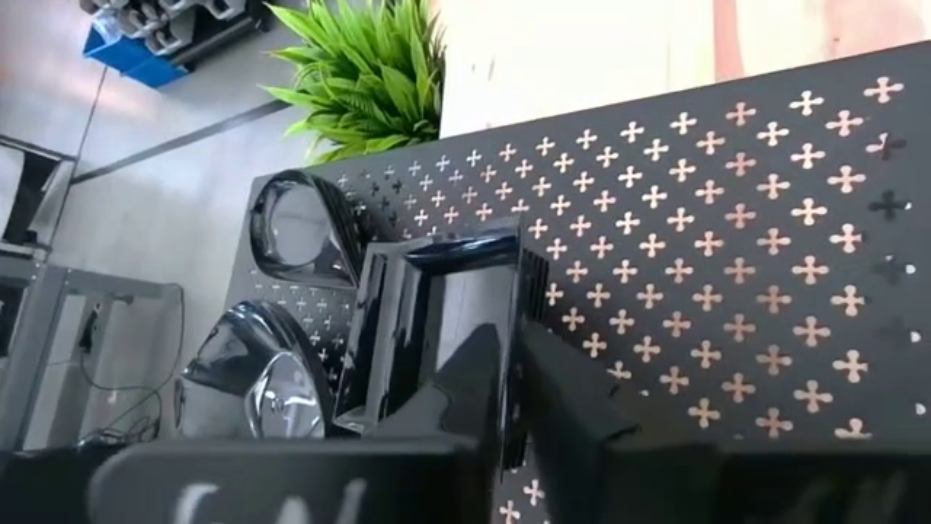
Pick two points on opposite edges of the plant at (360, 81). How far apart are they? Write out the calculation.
True size ≈ 8.8 cm
Opposite edges: (294, 81), (442, 81)
Size in the image = 442 - 294 = 148 px
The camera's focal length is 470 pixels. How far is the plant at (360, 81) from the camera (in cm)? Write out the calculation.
Depth = focal length × true size / size in the image = 470 × 8.8 / 148 = 27.9 cm
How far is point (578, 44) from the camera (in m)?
0.340
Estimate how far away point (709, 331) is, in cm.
13.6
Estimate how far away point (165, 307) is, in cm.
239.6
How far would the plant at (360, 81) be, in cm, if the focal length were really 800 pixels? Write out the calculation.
Depth = focal length × true size / size in the image = 800 × 8.8 / 148 = 47.6 cm
